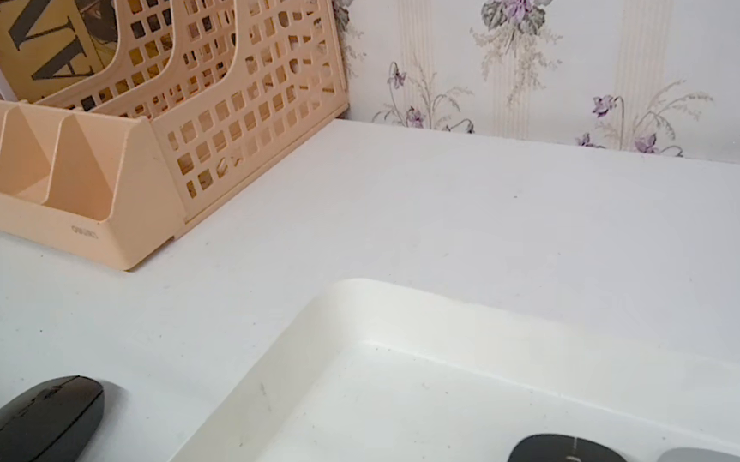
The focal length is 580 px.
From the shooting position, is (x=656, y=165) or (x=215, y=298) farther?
(x=656, y=165)

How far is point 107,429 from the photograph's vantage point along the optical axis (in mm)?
335

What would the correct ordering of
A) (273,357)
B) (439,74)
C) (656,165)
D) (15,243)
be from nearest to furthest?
1. (273,357)
2. (656,165)
3. (15,243)
4. (439,74)

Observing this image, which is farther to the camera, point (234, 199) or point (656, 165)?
point (234, 199)

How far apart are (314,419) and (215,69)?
421 mm

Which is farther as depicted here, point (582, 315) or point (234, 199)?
point (234, 199)

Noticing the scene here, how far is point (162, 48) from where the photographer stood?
671mm

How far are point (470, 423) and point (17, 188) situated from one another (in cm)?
47.3

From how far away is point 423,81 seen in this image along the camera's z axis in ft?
2.111

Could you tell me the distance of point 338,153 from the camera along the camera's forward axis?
599 mm

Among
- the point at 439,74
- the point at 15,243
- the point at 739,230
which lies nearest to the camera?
the point at 739,230

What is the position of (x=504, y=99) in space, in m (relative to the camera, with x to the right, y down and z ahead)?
(0.140, -0.123, 0.602)

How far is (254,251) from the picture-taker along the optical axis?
0.471 metres

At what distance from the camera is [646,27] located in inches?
19.86

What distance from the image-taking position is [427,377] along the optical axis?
0.327 m

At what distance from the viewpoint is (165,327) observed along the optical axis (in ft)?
1.335

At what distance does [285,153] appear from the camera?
2.006ft

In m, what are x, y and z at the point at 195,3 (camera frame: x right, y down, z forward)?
(-0.167, -0.203, 0.598)

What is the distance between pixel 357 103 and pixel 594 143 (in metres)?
0.276

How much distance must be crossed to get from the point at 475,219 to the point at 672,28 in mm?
230

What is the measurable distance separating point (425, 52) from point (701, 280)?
369 millimetres

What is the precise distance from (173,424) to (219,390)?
0.031m

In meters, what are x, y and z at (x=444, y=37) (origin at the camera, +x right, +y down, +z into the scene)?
(0.078, -0.180, 0.609)
